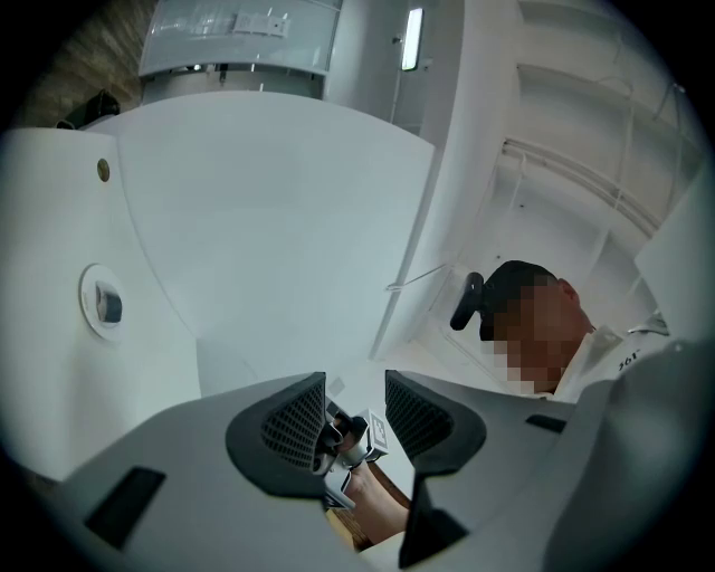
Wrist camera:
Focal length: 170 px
1. Depth to the surface at (302, 345), please.
a. 42.7 inches
b. 160.0 inches
c. 22.1 inches
d. 82.7 inches
a. 42.7 inches
2. From where this photo was taken, how far away is the surface at (211, 327)?
a. 23.7 inches
b. 9.2 inches
c. 14.8 inches
d. 38.1 inches
a. 23.7 inches
3. How far off is the surface at (430, 189) from whoever took this picture?
a. 37.9 inches
b. 25.0 inches
c. 16.4 inches
a. 37.9 inches
4. Range to the surface at (265, 311)?
a. 7.0 inches
b. 14.5 inches
c. 3.4 inches
d. 29.8 inches
d. 29.8 inches
5. Depth comparison between the surface at (257, 336) and the surface at (440, 289): which is farther?
a. the surface at (257, 336)
b. the surface at (440, 289)
b. the surface at (440, 289)
